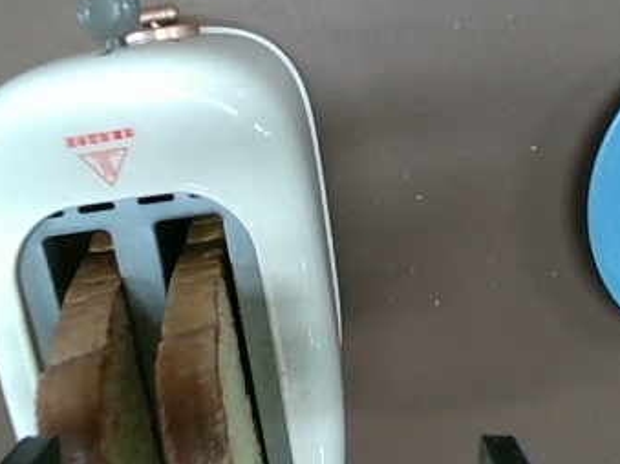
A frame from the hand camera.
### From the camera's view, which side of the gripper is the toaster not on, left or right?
right

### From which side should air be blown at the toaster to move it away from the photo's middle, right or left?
right

